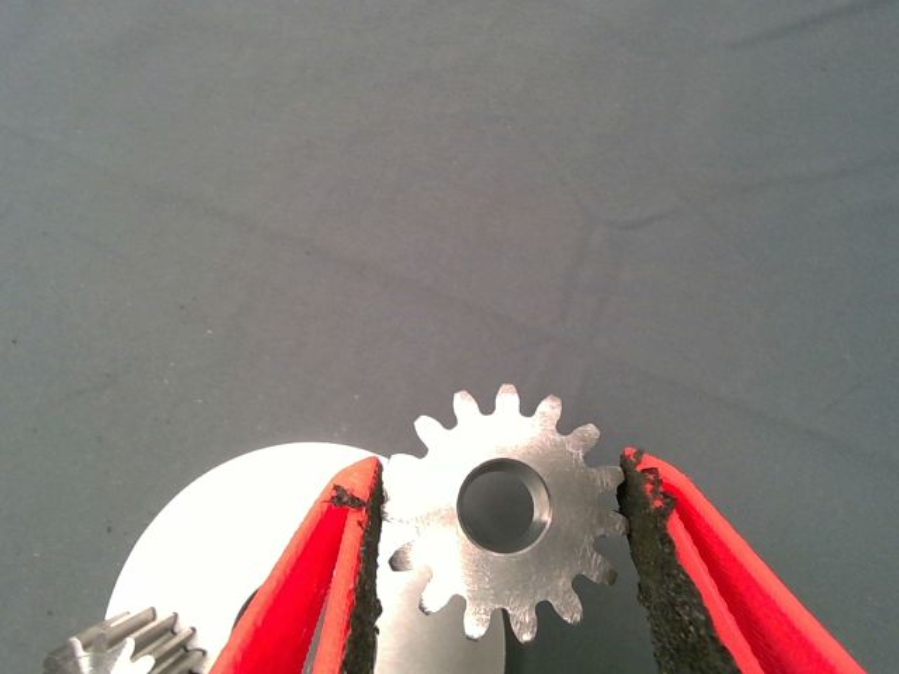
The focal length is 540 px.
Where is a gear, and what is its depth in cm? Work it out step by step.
Location: (513, 579)
Opposite edges: (498, 394), (513, 631)
Size in the image = √((513 − 498)² + (631 − 394)²) = 237 px
Physical size ≈ 3.7 cm
Depth = focal length × physical size ÷ size in the image = 540 × 3.7 ÷ 237 = 8.4 cm
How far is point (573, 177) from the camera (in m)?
0.22
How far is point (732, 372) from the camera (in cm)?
20.7
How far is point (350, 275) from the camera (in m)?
0.21
